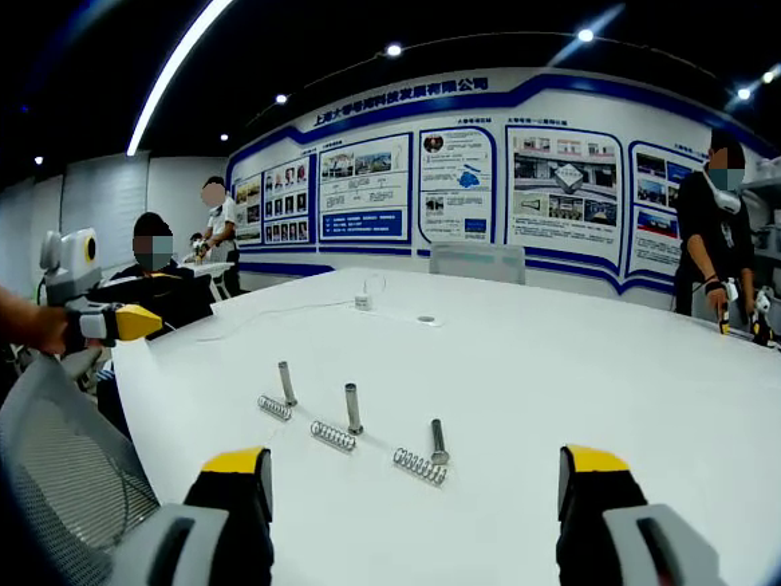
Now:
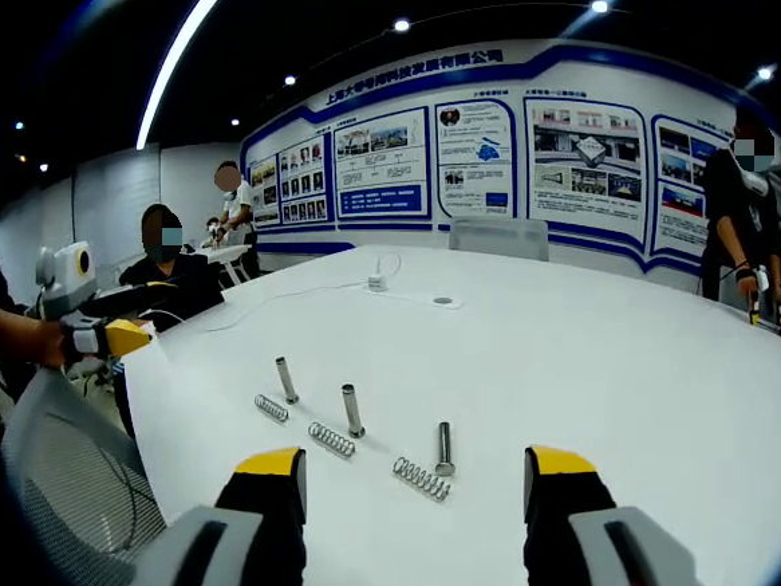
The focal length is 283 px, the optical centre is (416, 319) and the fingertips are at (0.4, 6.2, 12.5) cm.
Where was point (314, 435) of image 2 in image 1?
[316, 432]
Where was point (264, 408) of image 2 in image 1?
[267, 408]
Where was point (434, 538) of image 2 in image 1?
[435, 518]
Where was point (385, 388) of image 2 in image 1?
[378, 392]
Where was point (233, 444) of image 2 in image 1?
[235, 441]
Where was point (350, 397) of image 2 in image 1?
[352, 395]
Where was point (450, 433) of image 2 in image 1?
[442, 428]
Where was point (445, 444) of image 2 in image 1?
[438, 438]
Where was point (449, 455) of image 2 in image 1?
[443, 446]
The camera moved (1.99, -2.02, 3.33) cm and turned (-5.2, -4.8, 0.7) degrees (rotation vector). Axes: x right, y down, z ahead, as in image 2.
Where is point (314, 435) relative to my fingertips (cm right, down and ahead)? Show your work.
Same point in image 1: (316, 432)
Lens distortion: significant, but it mostly cancels in the depth
With the camera's turn undone = (316, 432) rotated by (5.2, 4.8, -0.7) degrees = (346, 402)
Parallax in y = 402 − 435 = -33 px
Pixels from centre = 402 − 319 = 83 px
Depth = (focal length × move down − pixels from centre × move ahead) / parallax = (283 × (-2.02) − 83 × 3.33) / (-33) = (-571.66 − 276.39) / (-33) = -848.05 / (-33) = 25.7 cm
Right of the camera ≈ -10.4 cm
Down from the camera ≈ 11.8 cm
From the fingertips = (right, down, depth) − fingertips = (-10.4, 11.8, 25.7) − (0.4, 6.2, 12.5) = (-10.8, 5.6, 13.2) cm
Between the fingers? no
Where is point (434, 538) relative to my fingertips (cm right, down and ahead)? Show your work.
Same point in image 1: (435, 518)
Lens distortion: too large to triangulate
Estimated depth ≈ 15.7 cm
Right of the camera ≈ 1.3 cm
Down from the camera ≈ 15.6 cm
From the fingertips = (right, down, depth) − fingertips = (1.3, 15.6, 15.7) − (0.4, 6.2, 12.5) = (0.9, 9.4, 3.2) cm
Between the fingers? no
